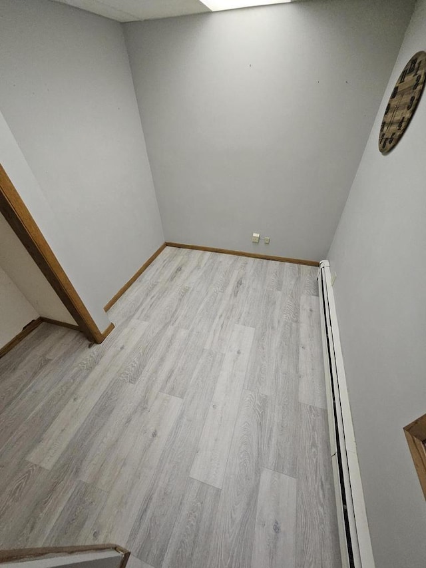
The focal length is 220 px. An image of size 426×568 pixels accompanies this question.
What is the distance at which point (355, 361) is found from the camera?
1.27 m

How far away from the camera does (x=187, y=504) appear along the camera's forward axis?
110cm

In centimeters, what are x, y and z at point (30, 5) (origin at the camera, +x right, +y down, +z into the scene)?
(-95, -145, 115)

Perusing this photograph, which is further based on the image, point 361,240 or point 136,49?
point 136,49

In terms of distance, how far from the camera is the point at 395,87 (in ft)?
4.37

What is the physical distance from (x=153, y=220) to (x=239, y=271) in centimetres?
119

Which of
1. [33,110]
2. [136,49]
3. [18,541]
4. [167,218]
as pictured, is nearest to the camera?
[18,541]

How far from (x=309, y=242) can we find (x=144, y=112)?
6.84ft

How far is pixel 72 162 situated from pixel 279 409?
2.19m

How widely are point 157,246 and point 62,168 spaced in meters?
1.39

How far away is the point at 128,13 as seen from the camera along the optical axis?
1.49m

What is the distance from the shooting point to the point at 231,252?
2.76 m

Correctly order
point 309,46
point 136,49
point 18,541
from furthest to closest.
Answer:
point 136,49 > point 309,46 > point 18,541

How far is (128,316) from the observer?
2.09m

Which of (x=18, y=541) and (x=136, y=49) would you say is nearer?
(x=18, y=541)

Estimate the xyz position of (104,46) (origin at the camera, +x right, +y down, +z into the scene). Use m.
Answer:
(-0.79, -1.73, 1.61)

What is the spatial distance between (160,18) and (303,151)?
4.73ft

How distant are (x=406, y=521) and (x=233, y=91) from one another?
2598mm

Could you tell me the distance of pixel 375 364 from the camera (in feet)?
3.50

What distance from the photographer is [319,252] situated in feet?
8.01

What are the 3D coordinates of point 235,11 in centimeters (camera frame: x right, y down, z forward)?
(16, -185, 150)

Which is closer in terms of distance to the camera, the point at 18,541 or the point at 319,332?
the point at 18,541

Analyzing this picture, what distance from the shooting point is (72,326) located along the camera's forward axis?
1.96 meters
